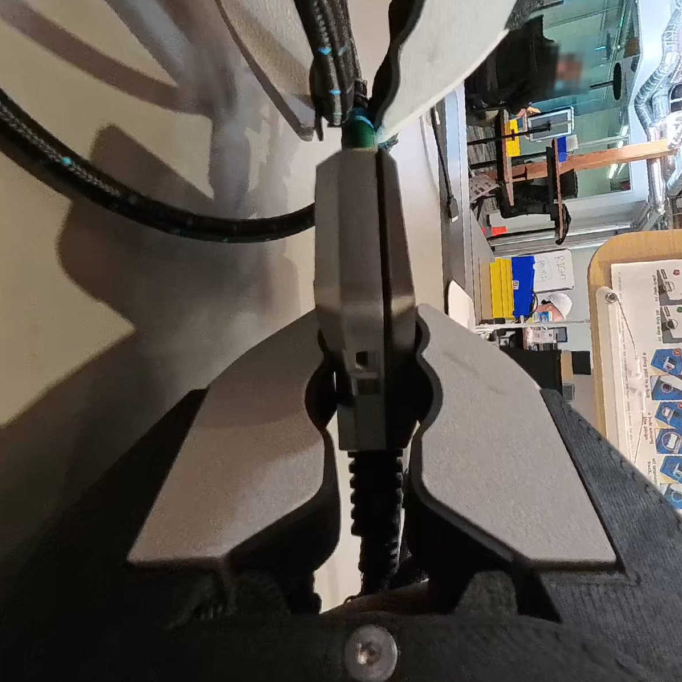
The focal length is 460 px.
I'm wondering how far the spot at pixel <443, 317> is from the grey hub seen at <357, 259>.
42 millimeters.
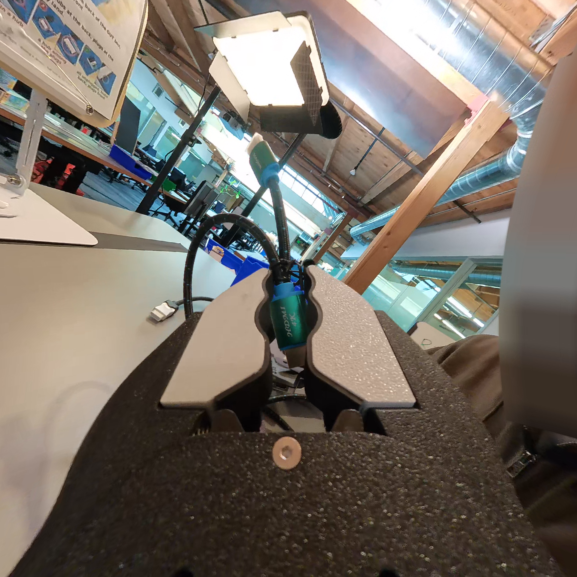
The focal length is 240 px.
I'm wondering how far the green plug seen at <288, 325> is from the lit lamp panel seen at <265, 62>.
781 millimeters.
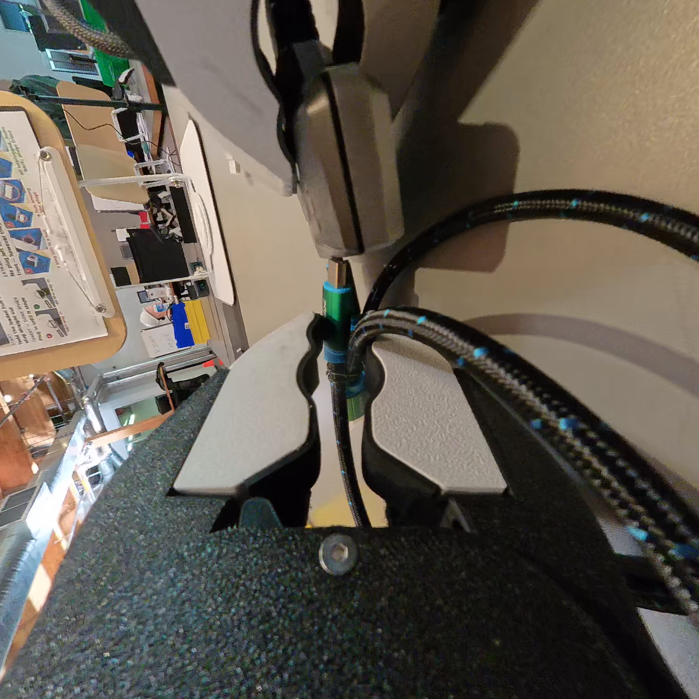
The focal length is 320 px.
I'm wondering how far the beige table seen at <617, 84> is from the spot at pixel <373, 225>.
58 millimeters.
